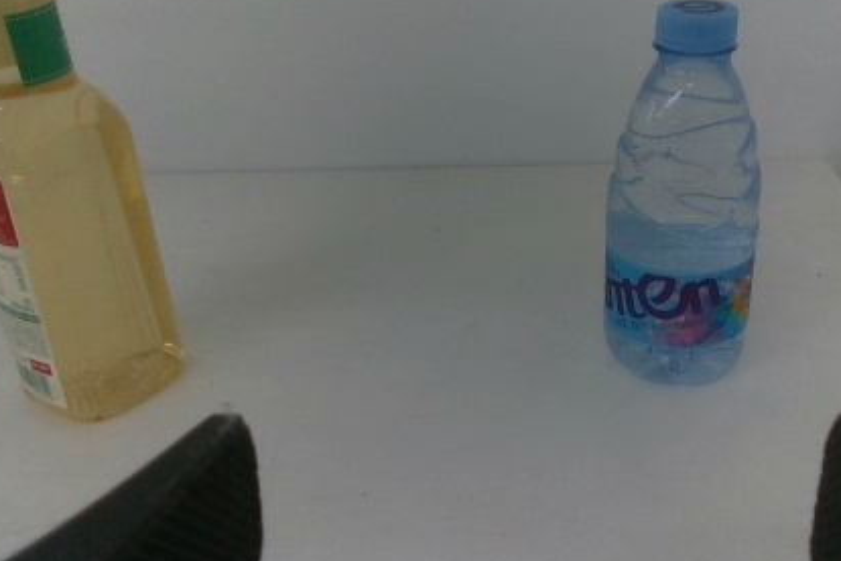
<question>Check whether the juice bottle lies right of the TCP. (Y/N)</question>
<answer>N</answer>
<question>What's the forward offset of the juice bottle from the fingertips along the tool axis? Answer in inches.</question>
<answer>9.3</answer>
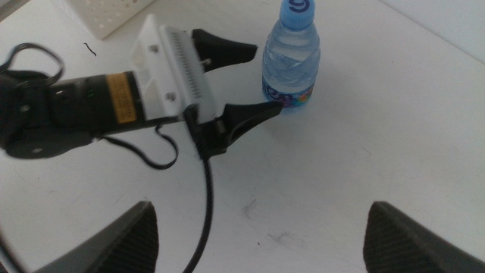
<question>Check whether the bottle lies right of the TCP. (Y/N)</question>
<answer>Y</answer>
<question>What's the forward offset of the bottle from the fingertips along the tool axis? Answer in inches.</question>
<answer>9.8</answer>
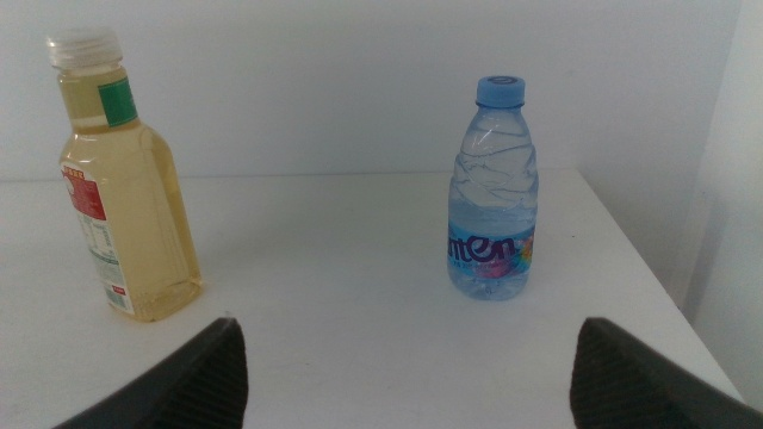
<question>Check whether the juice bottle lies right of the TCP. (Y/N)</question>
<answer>N</answer>
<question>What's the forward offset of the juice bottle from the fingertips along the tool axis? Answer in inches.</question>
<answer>9.3</answer>
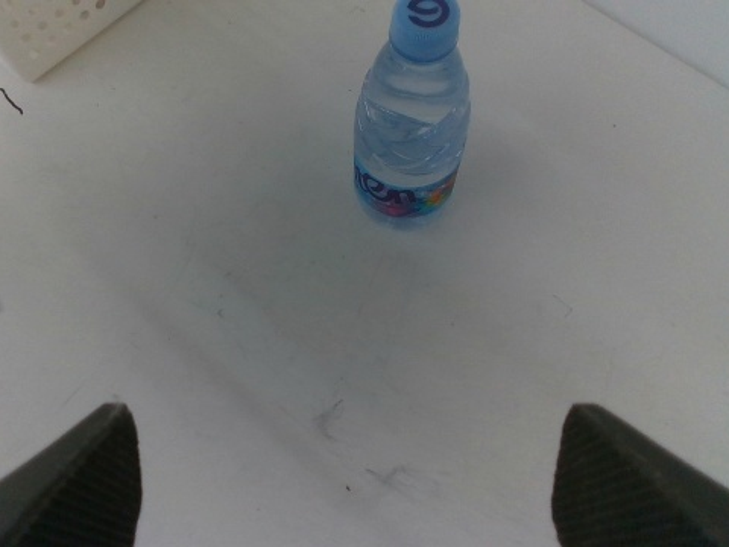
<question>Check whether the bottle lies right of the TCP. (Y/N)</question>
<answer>Y</answer>
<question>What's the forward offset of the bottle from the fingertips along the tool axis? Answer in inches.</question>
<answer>9.6</answer>
